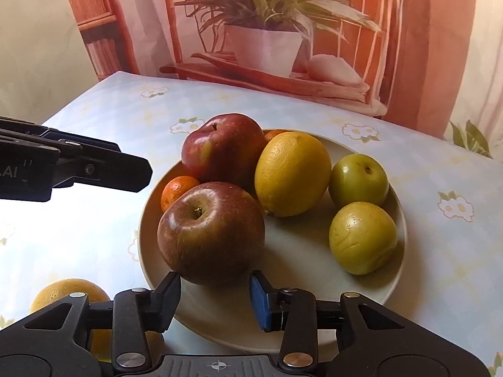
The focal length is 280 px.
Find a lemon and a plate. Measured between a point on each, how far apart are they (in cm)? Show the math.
Lemon: at (292, 173), depth ≈ 18.2 cm
Plate: at (298, 262), depth ≈ 19.4 cm
Offset across the image ≈ 6.2 cm
Depth offset = 19.4 - 18.2 = 1.2 cm
Distance = √(offset across the image² + depth offset²) = √(6.2² + 1.2²) = 6.3 cm
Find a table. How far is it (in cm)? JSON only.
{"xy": [456, 249], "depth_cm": 17.4}
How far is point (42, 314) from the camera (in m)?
0.068
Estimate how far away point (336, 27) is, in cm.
32.2
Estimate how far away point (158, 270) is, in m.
0.190
